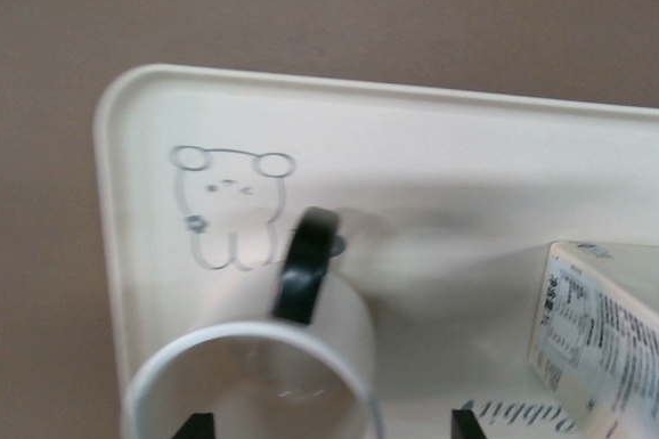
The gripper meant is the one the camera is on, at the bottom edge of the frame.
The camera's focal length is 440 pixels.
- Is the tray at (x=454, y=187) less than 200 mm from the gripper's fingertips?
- yes
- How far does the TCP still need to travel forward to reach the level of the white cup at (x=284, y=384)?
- 89 mm
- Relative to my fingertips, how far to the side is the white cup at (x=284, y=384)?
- left: 35 mm
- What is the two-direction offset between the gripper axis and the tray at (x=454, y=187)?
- right: 56 mm, up: 92 mm
